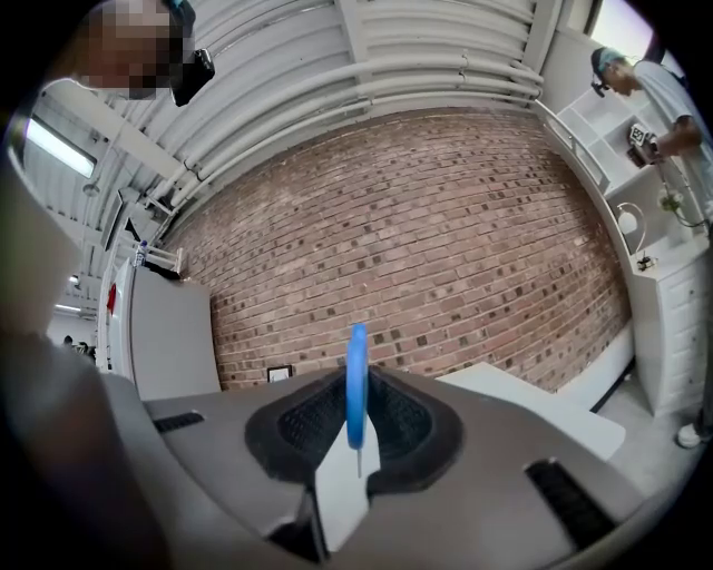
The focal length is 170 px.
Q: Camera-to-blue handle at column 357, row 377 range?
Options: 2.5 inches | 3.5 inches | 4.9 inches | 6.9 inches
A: 3.5 inches
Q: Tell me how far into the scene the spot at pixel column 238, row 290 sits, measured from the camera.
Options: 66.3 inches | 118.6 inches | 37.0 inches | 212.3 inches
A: 37.0 inches
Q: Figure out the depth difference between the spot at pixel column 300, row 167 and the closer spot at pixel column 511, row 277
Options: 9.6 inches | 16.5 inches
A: 16.5 inches
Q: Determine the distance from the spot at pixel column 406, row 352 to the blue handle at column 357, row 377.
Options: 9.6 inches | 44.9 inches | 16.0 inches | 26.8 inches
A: 26.8 inches
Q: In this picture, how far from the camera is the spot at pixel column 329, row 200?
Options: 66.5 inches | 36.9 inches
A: 36.9 inches
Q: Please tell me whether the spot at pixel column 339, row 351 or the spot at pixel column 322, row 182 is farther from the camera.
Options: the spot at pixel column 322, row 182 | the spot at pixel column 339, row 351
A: the spot at pixel column 322, row 182
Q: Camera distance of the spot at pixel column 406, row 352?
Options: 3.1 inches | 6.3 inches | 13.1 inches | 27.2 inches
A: 27.2 inches
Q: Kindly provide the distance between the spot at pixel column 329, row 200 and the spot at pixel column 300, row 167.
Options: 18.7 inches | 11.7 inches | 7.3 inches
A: 18.7 inches
